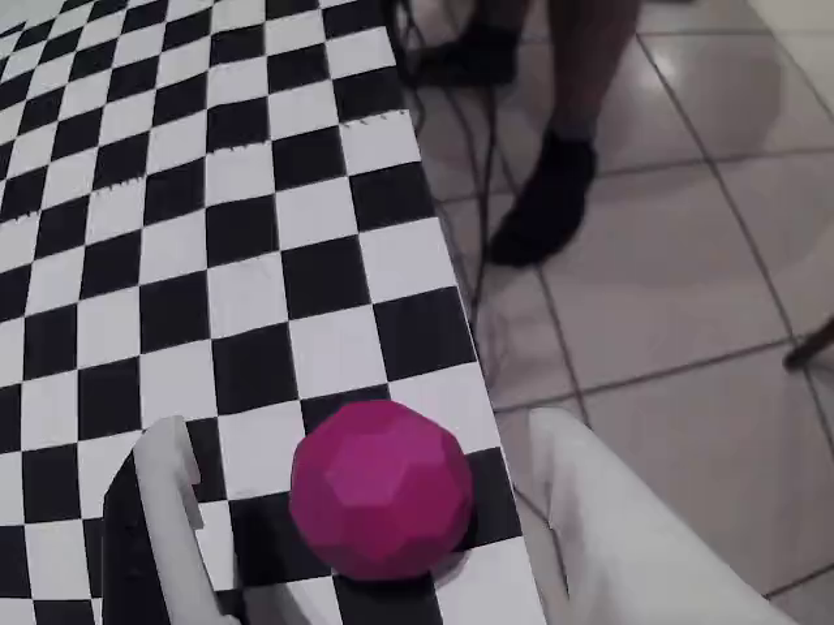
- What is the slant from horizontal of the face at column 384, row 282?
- 0 degrees
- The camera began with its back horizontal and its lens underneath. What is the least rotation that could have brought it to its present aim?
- 29 degrees
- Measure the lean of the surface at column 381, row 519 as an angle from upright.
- 62 degrees
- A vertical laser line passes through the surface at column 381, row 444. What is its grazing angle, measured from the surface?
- 75 degrees
